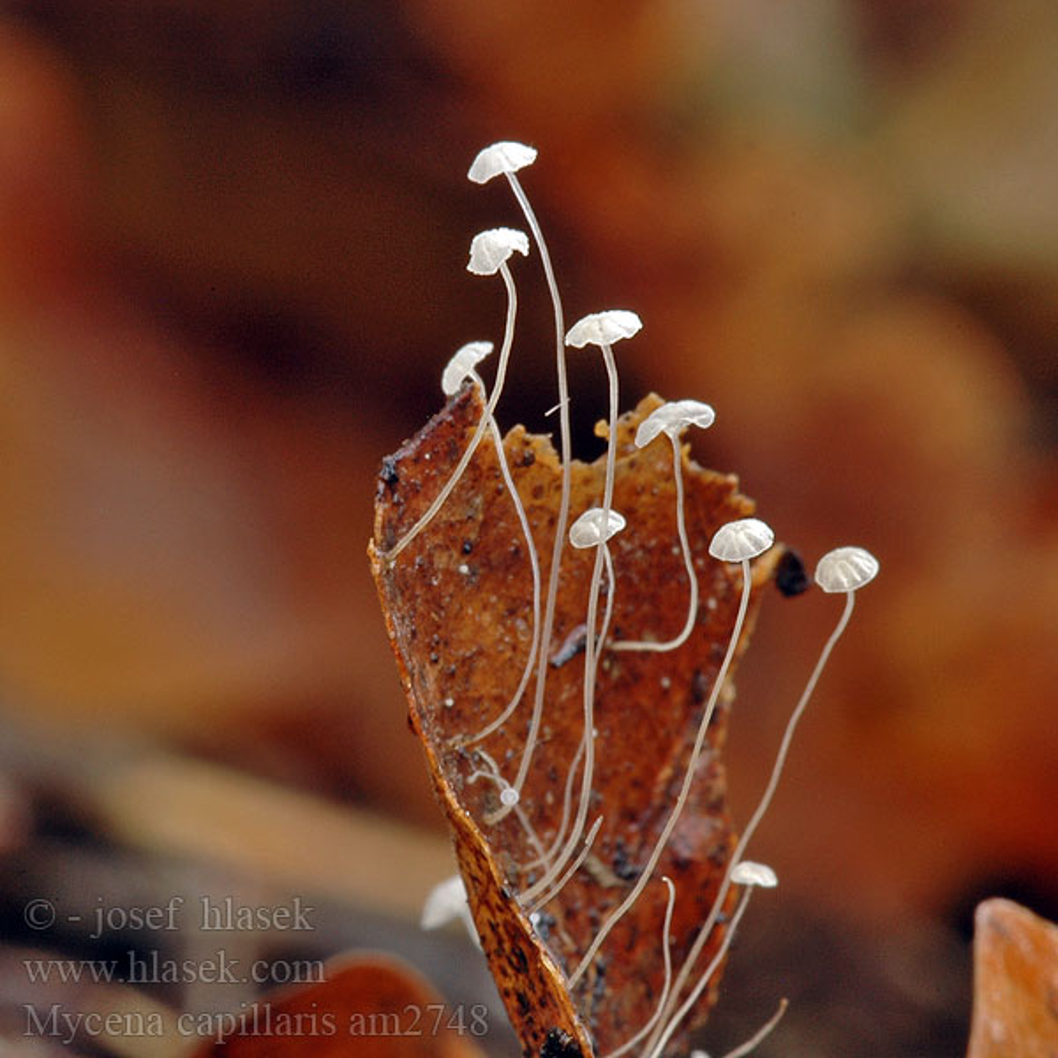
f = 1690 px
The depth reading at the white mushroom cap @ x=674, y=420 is 8.4 cm.
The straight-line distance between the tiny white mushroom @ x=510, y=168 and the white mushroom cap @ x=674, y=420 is 1.5 cm.
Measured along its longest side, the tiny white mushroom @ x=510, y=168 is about 3.3 cm.
